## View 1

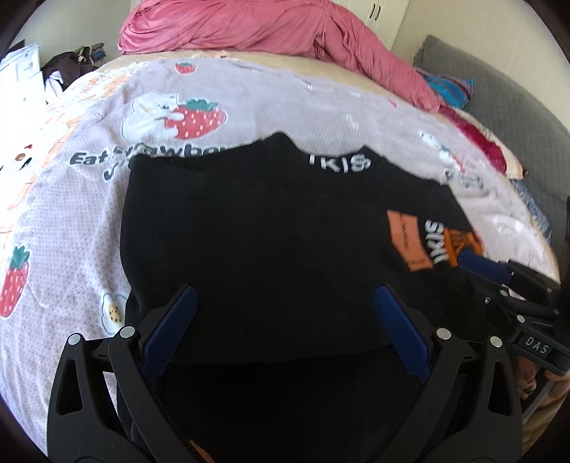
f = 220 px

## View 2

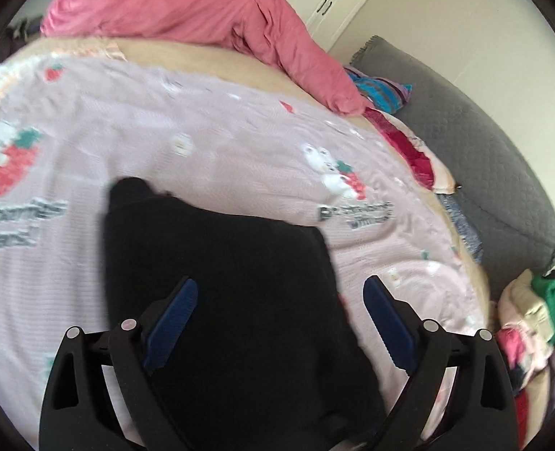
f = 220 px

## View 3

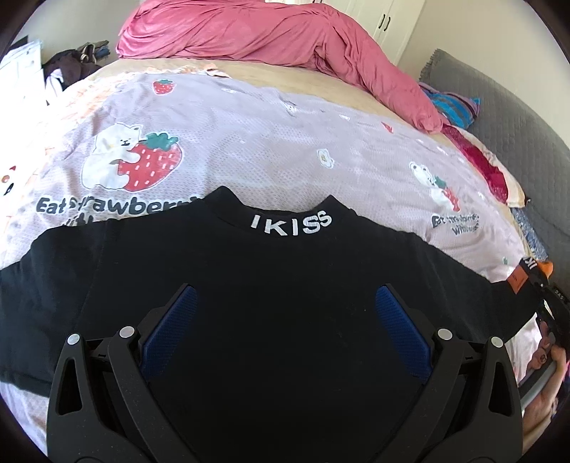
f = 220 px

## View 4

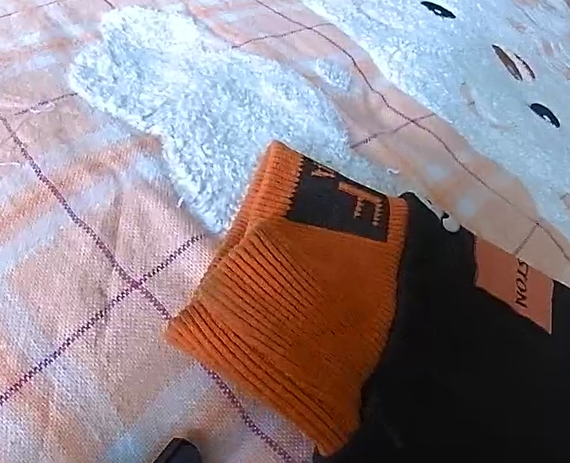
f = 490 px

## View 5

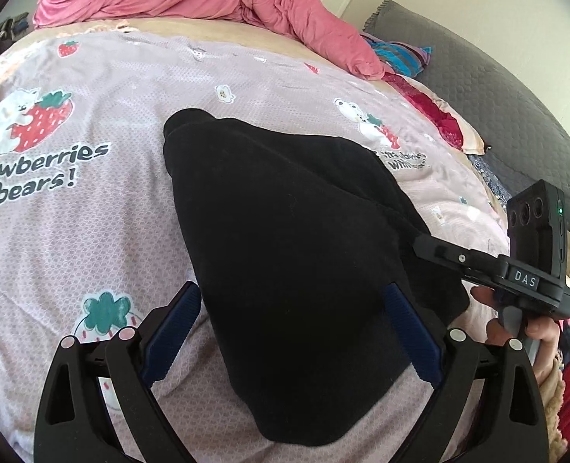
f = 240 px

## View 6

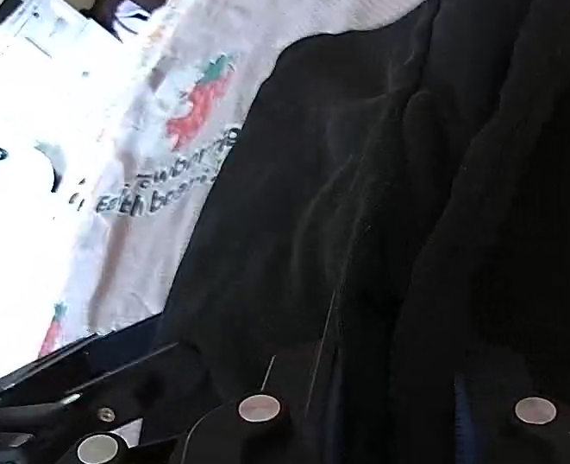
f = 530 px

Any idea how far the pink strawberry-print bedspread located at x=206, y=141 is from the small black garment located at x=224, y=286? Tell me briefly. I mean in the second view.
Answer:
Somewhere around 215 mm.
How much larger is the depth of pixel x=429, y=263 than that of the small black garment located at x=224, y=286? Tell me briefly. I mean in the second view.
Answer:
By about 215 mm.
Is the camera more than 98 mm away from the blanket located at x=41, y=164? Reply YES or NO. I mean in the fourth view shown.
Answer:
YES.
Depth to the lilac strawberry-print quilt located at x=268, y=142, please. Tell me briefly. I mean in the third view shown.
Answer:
Depth: 312 mm.
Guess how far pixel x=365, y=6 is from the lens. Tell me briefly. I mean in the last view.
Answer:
Looks like 359 mm.
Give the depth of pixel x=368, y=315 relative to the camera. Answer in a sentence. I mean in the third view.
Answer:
The camera is 183 mm from pixel x=368, y=315.
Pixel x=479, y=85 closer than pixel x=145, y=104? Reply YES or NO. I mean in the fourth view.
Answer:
NO.
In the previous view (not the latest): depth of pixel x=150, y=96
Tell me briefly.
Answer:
Close to 223 mm.
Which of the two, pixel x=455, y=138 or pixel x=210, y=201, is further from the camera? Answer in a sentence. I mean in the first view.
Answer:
Pixel x=455, y=138 is more distant.
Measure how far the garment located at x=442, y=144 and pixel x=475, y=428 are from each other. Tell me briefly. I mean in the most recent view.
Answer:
77 mm
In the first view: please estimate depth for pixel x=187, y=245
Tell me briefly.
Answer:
Somewhere near 134 mm.
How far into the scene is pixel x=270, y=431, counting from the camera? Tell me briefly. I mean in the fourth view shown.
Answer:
112 mm, roughly.
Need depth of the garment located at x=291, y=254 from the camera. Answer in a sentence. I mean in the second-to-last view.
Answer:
It's roughly 128 mm from the lens.
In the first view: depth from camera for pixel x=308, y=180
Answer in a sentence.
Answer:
That's 207 mm.
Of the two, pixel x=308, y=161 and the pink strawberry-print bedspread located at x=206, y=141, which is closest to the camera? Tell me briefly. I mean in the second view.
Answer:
The pink strawberry-print bedspread located at x=206, y=141, I think.
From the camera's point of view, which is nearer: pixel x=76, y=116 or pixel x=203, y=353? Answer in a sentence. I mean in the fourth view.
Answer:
Pixel x=203, y=353 is closest.
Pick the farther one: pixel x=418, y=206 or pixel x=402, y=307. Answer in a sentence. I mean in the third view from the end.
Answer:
The farther one is pixel x=418, y=206.
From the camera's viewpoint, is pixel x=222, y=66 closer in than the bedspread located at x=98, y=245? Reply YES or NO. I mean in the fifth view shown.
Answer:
NO.
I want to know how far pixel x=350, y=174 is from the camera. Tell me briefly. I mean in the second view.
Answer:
Depth: 450 mm.
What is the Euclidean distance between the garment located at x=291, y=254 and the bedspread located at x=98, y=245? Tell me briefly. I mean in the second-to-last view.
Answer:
Roughly 136 mm in a straight line.
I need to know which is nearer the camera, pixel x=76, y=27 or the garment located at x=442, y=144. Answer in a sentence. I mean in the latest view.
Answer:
The garment located at x=442, y=144 is the nearer one.
